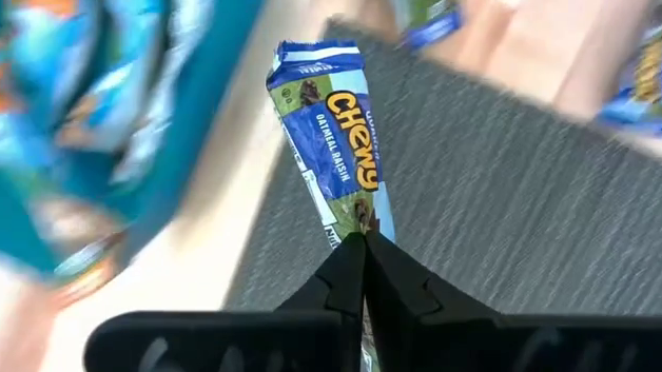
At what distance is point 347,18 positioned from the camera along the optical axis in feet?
0.620

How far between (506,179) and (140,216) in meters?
0.199

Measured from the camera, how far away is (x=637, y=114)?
178 millimetres

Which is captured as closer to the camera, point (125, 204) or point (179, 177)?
point (125, 204)

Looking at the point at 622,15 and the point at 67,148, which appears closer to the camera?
the point at 67,148

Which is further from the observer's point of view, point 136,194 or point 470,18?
point 470,18

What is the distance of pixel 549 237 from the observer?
0.209m

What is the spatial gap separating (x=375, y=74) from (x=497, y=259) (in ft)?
0.446

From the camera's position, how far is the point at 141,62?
0.549 feet

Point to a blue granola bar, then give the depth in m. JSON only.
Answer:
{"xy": [330, 138], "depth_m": 0.108}

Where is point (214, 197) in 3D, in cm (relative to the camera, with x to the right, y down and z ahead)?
(-7.0, 0.7, 20.6)

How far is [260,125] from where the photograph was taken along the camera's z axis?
0.199 meters

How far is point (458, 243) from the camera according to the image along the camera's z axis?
0.210m

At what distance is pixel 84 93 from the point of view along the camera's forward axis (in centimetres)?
17.9

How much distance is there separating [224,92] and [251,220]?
0.251 ft

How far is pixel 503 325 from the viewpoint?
35mm

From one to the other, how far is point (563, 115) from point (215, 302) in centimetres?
24.0

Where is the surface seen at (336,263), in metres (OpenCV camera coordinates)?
(0.001, 0.018, 0.080)
